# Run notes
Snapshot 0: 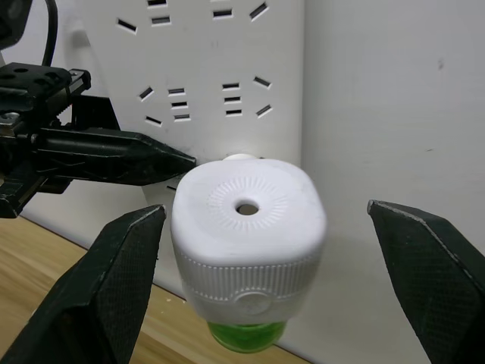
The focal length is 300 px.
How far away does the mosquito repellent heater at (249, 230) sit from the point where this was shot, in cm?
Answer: About 9.4 cm.
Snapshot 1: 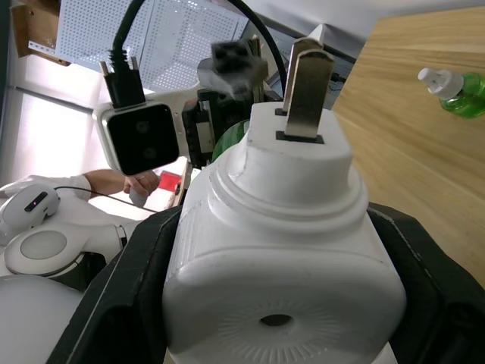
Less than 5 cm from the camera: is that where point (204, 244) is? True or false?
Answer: false
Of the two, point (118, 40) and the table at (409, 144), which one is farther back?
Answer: The table at (409, 144), I'd say.
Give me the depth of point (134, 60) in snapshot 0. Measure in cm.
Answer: Point (134, 60) in snapshot 0 sits about 12.6 cm away.
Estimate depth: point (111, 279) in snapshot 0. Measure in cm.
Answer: Looks like 6.4 cm.
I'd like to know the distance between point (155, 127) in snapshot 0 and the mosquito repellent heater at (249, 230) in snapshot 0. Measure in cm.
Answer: The distance is about 7.9 cm.
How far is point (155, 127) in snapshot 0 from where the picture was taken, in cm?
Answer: Maybe 14.4 cm.
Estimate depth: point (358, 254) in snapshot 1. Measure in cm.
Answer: I'd estimate 6.2 cm.
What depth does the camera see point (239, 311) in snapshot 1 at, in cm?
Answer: It's roughly 6.6 cm from the lens.
